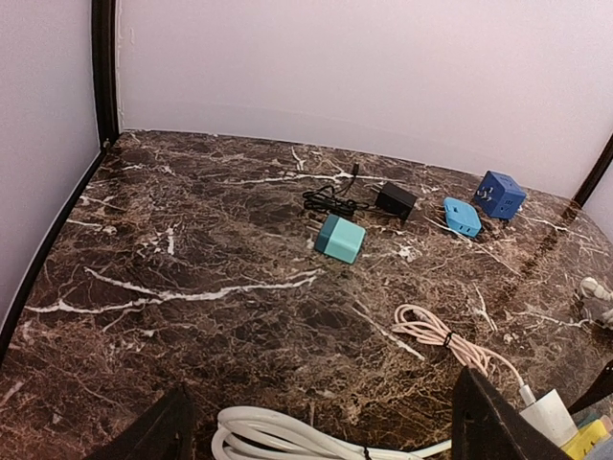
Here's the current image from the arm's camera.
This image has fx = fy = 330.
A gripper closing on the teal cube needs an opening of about 45 millimeters.
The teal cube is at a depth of 335 millimeters.
